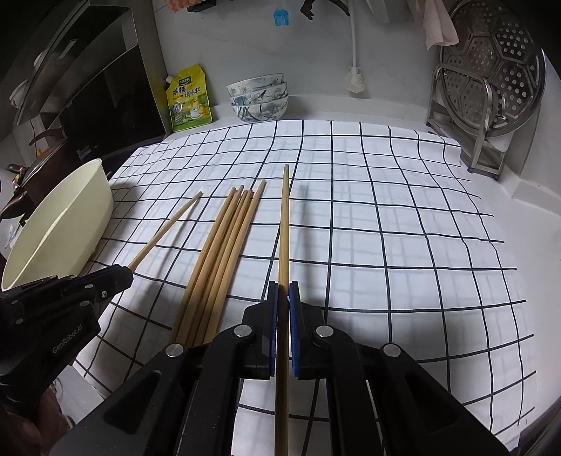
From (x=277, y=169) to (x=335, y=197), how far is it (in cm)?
9.0

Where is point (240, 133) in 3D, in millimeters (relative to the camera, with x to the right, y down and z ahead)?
(-74, -187, 344)

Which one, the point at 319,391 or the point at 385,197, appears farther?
the point at 385,197

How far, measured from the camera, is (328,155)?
0.925 feet

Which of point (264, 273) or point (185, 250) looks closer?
point (264, 273)

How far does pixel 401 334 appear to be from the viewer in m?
0.121

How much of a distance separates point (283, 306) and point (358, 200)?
0.492 feet

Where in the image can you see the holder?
(60,225)

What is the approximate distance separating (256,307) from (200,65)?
58.0 cm

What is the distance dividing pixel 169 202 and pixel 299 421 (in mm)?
274

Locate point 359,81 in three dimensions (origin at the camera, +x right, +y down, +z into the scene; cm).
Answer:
(16.8, -34.0, 35.0)

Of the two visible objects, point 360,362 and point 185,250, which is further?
point 185,250

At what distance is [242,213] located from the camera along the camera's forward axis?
0.214 meters

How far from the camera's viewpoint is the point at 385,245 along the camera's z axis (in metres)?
0.172

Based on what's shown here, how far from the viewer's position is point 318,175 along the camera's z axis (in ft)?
0.818

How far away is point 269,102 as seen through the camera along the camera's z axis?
33.1 centimetres

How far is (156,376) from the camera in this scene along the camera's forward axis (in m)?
0.051

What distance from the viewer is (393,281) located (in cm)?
14.9
